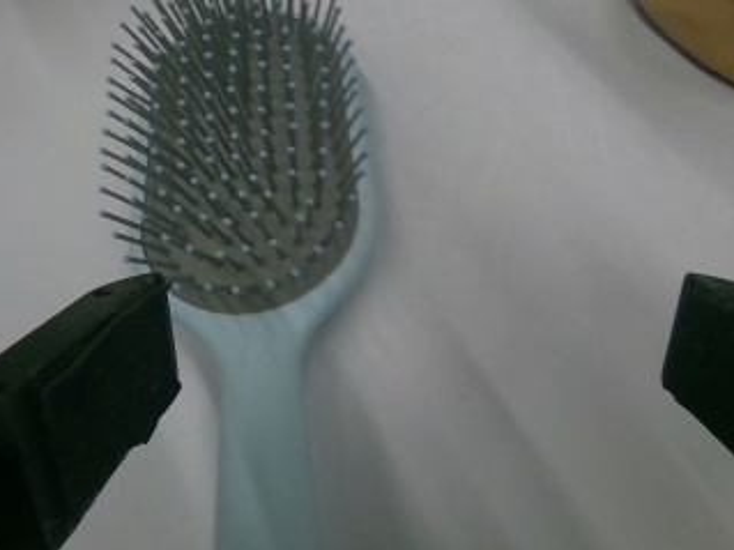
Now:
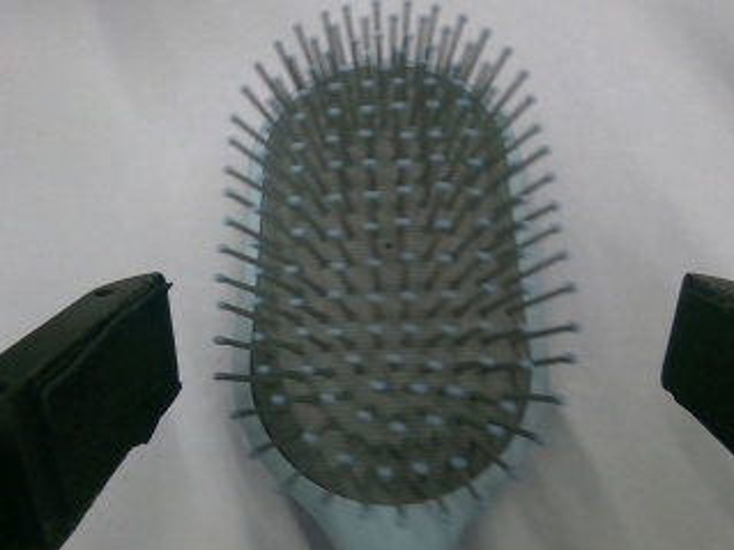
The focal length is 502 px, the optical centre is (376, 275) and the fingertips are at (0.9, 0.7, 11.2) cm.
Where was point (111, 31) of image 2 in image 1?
[30, 15]
